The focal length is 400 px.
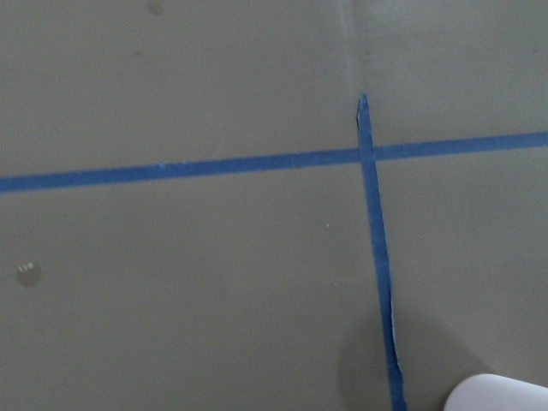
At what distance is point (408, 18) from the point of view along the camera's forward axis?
0.916 ft

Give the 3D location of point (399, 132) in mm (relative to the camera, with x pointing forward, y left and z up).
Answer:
(269, -84, 51)

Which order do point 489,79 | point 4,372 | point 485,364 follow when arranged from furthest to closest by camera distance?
point 489,79
point 485,364
point 4,372

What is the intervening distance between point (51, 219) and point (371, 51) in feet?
0.768

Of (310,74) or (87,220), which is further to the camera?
(310,74)

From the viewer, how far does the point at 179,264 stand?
246 mm

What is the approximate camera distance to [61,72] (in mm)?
252

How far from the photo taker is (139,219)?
246 millimetres

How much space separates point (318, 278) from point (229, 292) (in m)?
0.056

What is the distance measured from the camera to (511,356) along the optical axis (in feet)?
0.846

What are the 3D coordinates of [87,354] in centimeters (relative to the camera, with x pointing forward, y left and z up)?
(23.5, 11.0, -8.7)

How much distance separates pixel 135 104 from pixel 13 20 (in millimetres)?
96

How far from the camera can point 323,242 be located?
0.255 meters

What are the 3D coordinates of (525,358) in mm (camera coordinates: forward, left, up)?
(259, -164, -98)

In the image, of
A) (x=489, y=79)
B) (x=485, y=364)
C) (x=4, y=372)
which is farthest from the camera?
(x=489, y=79)

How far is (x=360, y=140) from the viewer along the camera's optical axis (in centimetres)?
26.6

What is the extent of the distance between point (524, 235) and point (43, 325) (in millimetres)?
311

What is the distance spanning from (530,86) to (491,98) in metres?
0.032

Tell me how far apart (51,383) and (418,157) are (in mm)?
267

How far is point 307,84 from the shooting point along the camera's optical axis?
0.267 metres

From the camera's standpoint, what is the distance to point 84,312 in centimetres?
23.7

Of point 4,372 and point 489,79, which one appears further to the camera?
point 489,79

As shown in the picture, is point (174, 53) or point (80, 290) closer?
point (80, 290)
